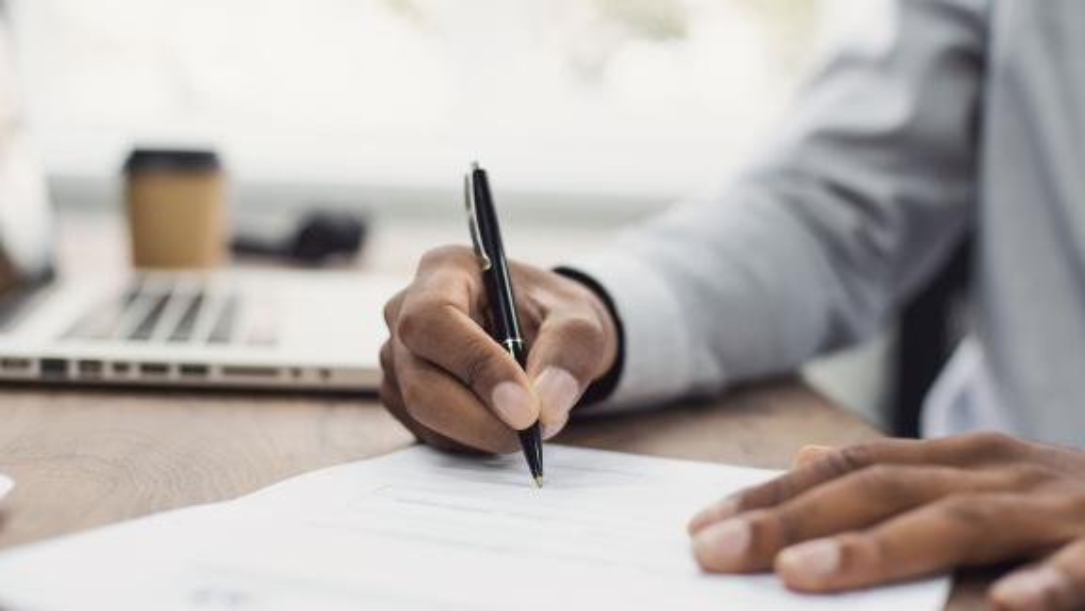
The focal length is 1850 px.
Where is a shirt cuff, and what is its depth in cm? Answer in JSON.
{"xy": [639, 330], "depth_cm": 86.2}
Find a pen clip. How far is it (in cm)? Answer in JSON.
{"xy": [475, 219], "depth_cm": 80.0}
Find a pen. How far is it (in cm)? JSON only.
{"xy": [498, 295], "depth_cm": 77.5}
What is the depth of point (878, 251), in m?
1.053
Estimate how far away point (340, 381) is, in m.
0.866
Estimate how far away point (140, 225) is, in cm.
113.8
